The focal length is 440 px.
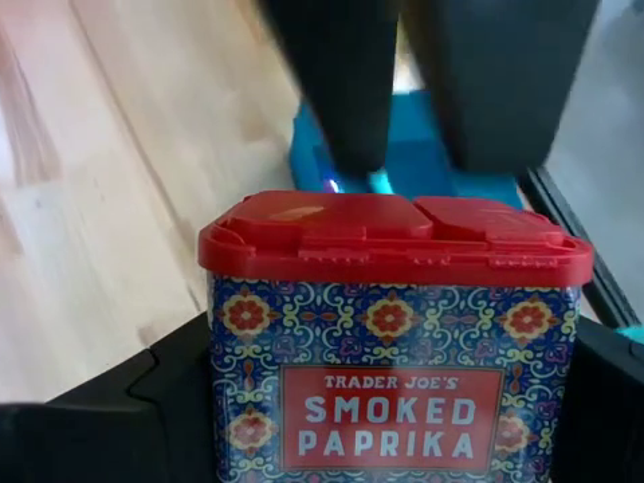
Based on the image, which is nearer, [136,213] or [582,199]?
[136,213]

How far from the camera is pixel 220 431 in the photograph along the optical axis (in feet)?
0.240

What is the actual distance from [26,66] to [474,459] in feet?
1.372

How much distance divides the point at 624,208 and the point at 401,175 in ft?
6.139

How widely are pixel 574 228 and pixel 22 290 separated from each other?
49.6cm

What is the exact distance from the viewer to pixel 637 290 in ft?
5.582

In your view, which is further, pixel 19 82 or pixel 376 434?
pixel 19 82

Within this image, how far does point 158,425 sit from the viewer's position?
0.062m

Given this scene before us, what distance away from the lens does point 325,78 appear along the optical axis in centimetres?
10.2

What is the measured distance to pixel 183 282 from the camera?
1.100ft

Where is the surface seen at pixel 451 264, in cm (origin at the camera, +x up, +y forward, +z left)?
(-0.4, 6.5, -2.0)

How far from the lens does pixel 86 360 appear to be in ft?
0.983

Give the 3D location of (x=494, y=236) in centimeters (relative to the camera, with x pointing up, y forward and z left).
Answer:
(0.1, 6.8, -2.7)

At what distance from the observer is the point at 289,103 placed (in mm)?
418

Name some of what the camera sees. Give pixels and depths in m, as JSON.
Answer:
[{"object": "smoked paprika tin", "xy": [393, 356], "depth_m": 0.069}]

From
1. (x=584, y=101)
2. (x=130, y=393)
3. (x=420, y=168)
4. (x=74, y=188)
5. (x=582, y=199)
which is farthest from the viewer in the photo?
(x=584, y=101)

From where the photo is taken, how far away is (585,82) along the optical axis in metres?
2.017

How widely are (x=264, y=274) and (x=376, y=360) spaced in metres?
0.022
